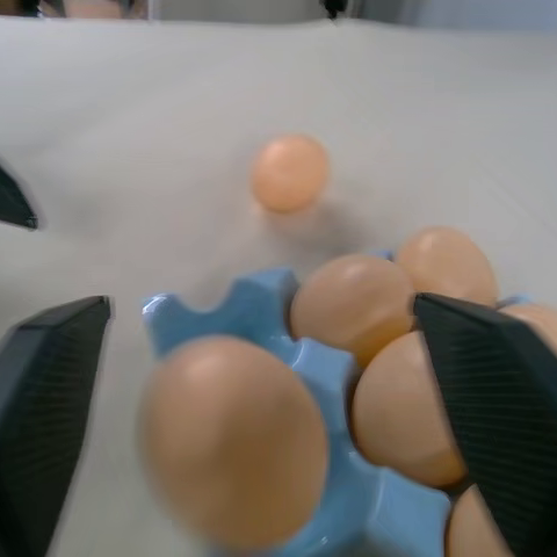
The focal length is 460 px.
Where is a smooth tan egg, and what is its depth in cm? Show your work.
Location: (443, 261)
Edge pixels: (398, 251), (492, 271)
Apparent size = √((492 - 398)² + (271 - 251)²) = 96 px
Real size ≈ 3.7 cm
Depth = focal length × real size / apparent size = 460 × 3.7 / 96 = 17.7 cm
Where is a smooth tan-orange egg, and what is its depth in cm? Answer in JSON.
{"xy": [353, 306], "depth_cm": 15.2}
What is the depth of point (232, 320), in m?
0.169
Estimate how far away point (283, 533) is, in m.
0.111
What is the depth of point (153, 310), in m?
0.161
